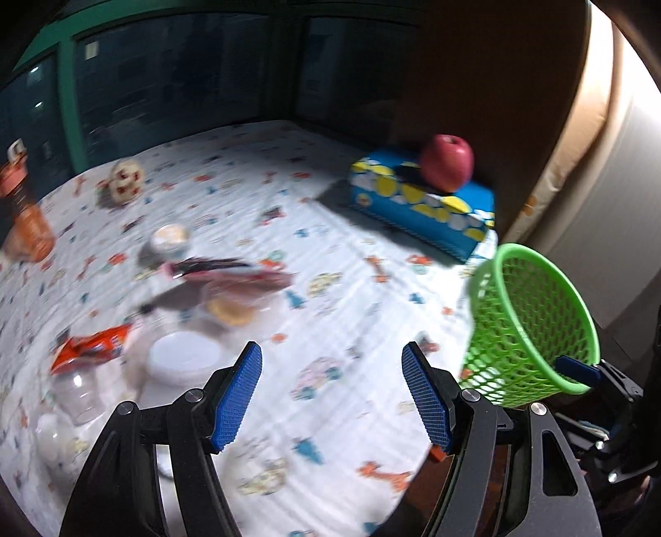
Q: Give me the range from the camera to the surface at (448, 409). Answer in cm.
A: 6.8cm
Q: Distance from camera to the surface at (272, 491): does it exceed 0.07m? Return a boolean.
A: true
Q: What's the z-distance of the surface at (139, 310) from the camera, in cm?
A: 24.0cm
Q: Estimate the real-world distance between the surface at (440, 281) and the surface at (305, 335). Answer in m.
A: 0.198m
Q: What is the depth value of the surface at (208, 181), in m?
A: 0.429m
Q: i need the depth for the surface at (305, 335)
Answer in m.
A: 0.260m
